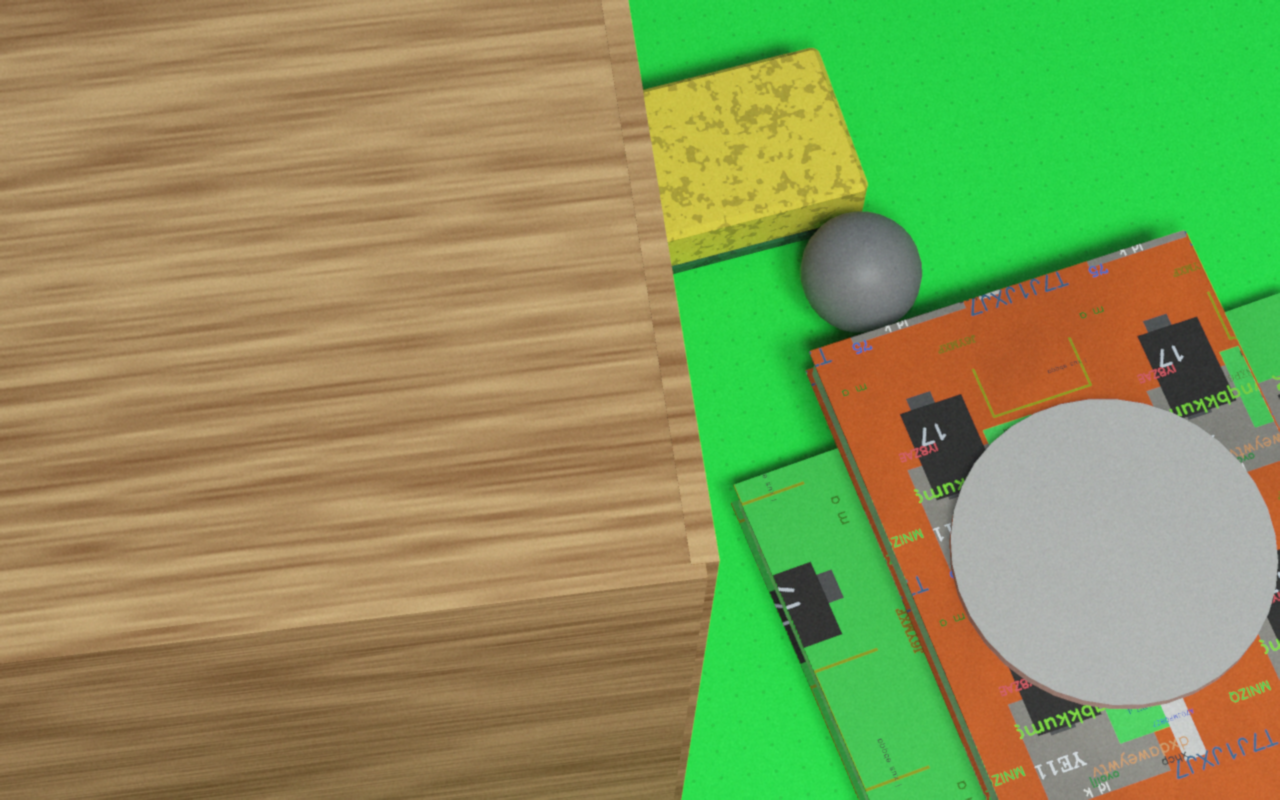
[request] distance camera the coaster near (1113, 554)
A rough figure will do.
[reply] 1125 millimetres
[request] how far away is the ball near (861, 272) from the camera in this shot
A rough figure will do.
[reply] 1159 millimetres
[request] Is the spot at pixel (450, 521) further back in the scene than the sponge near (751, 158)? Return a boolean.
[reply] false
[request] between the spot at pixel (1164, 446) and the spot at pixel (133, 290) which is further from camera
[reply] the spot at pixel (1164, 446)
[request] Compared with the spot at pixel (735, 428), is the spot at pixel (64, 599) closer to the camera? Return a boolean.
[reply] true
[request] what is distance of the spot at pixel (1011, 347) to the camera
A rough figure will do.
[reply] 1157 millimetres
